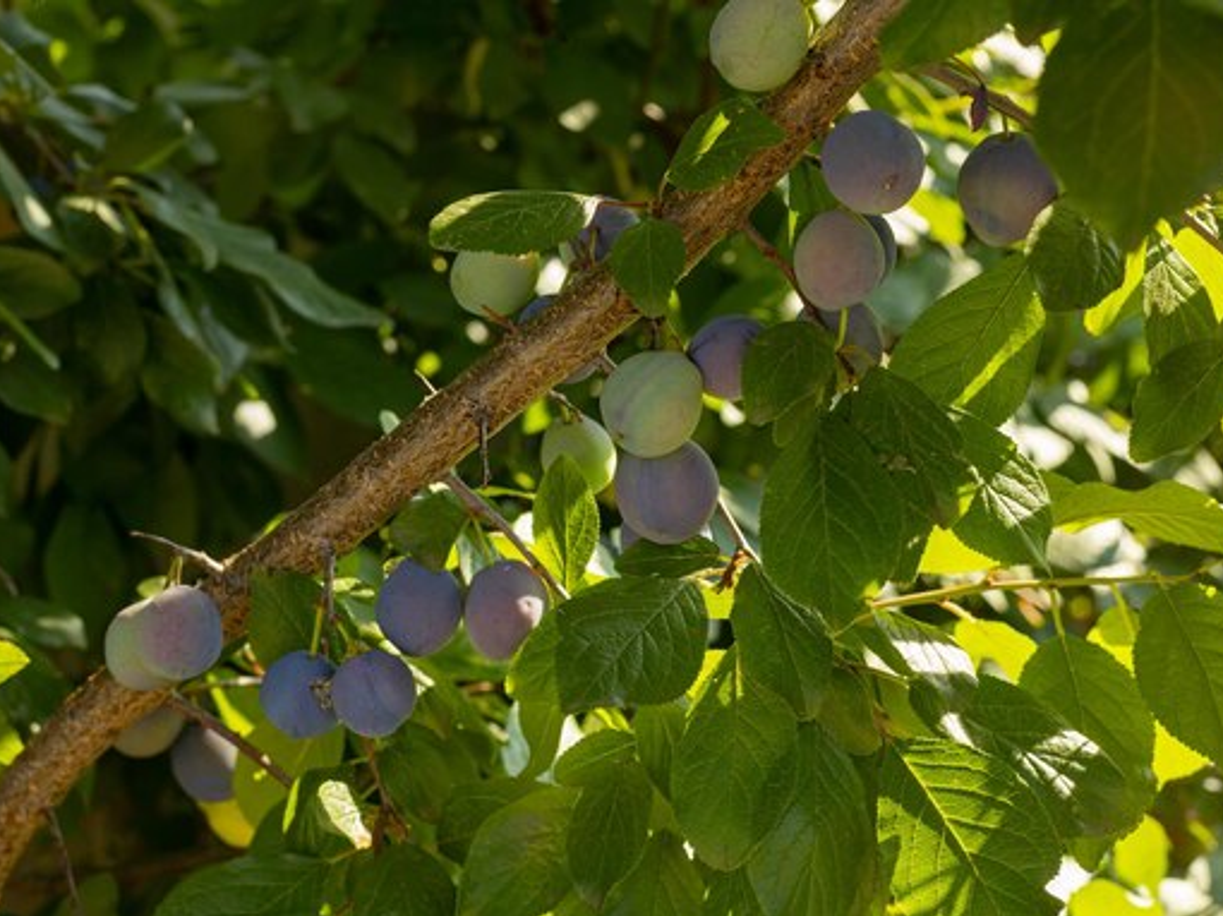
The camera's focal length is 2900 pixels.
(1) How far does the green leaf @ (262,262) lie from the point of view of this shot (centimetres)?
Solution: ~125 cm.
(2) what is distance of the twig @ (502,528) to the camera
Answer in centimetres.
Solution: ~87 cm.
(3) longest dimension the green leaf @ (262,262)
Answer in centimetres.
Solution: ~12 cm.
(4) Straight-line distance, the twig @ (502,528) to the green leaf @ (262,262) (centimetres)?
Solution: ~42 cm.
